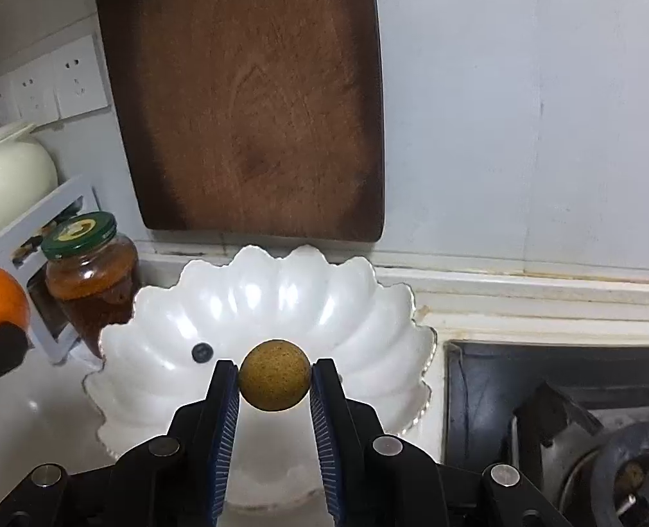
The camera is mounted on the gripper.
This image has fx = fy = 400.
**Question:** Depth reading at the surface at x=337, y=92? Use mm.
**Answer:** ~300 mm.

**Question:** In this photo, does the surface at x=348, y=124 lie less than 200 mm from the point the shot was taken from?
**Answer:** No.

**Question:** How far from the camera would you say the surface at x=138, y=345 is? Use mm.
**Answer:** ~338 mm.

